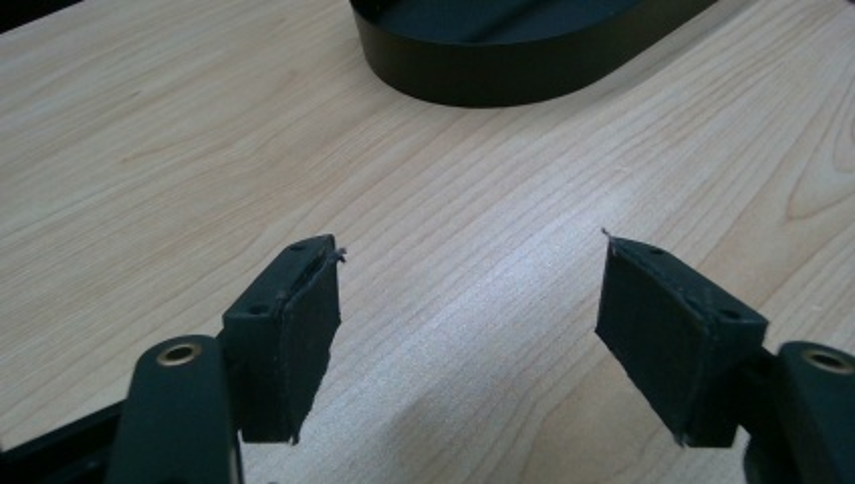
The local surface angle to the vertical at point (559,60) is 6 deg.
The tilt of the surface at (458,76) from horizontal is 86 deg.
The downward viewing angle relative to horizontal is 54 deg.
